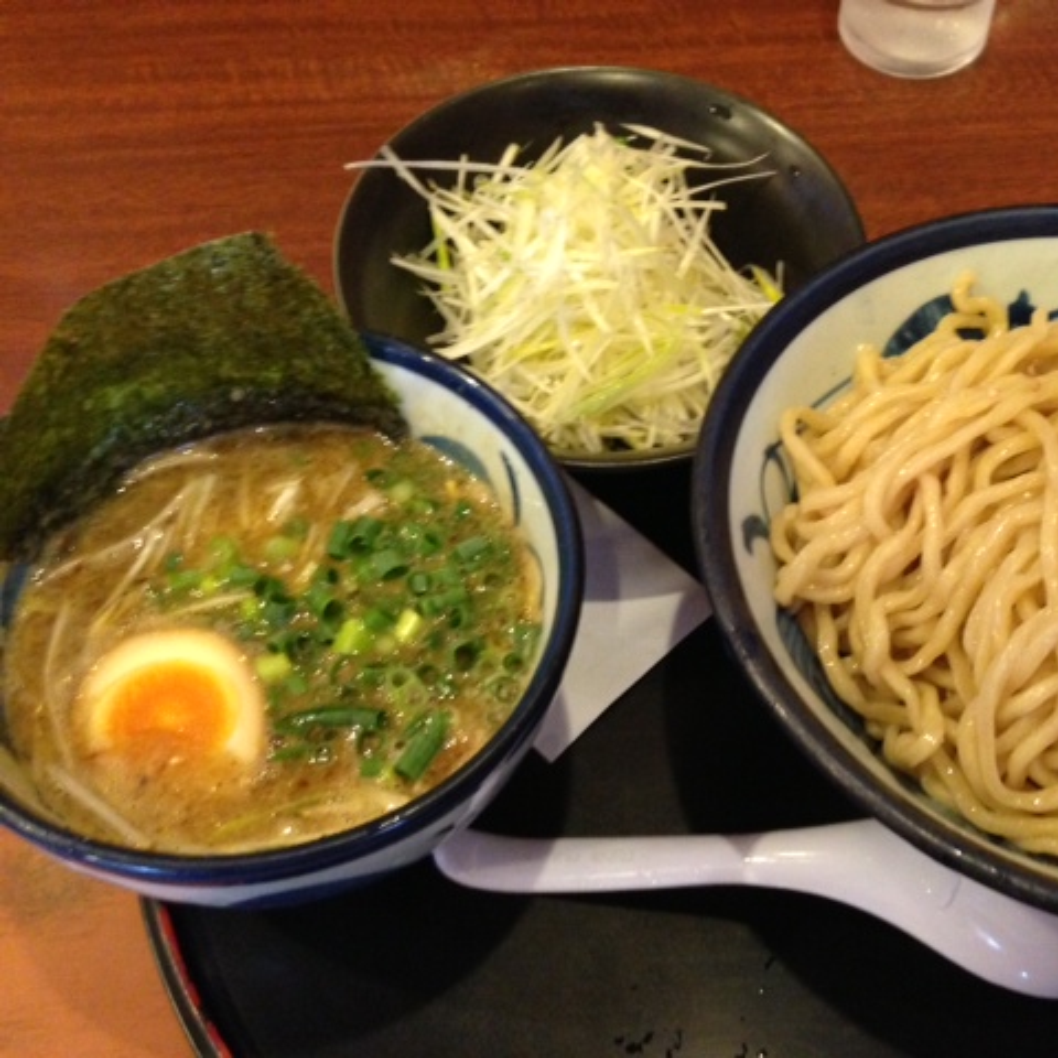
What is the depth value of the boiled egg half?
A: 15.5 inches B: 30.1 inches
A
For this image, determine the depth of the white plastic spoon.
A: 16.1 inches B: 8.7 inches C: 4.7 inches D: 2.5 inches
A
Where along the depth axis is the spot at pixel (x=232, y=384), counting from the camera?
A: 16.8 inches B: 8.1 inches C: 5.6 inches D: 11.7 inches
A
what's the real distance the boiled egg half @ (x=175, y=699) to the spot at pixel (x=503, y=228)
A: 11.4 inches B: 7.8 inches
B
